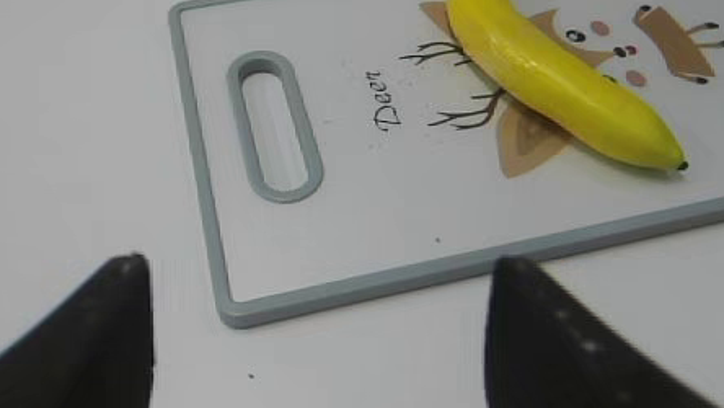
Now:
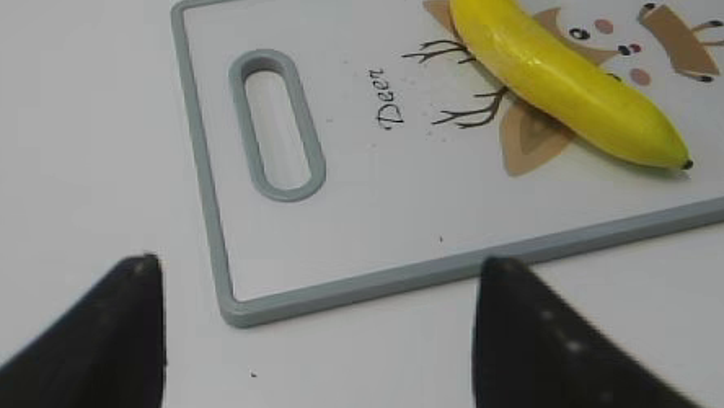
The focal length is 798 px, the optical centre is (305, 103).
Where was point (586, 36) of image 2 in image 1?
[582, 38]
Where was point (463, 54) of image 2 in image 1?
[460, 56]
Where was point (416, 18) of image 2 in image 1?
[413, 20]
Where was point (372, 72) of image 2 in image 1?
[369, 74]
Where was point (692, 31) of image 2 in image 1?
[687, 33]
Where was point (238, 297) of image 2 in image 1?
[236, 298]
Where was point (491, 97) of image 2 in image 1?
[488, 98]
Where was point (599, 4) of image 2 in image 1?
[595, 6]
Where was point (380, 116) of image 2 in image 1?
[377, 118]
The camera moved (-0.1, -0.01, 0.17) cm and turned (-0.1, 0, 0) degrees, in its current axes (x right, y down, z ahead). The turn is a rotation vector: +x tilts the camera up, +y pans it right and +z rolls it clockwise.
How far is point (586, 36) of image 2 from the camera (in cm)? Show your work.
In image 1: (582, 38)
Lens distortion: small
With the camera's turn undone = (582, 38) rotated by (0.1, 0, 0) degrees = (582, 37)
Disparity in x = 582 - 586 = -4 px, too small to triangulate
Depth by eye ≈ 49.0 cm
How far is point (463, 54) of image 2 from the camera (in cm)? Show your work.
In image 1: (460, 56)
Lens distortion: small
With the camera's turn undone = (460, 56) rotated by (0.1, 0, 0) degrees = (460, 55)
Disparity in x = 460 - 463 = -3 px, too small to triangulate
Depth by eye ≈ 48.3 cm
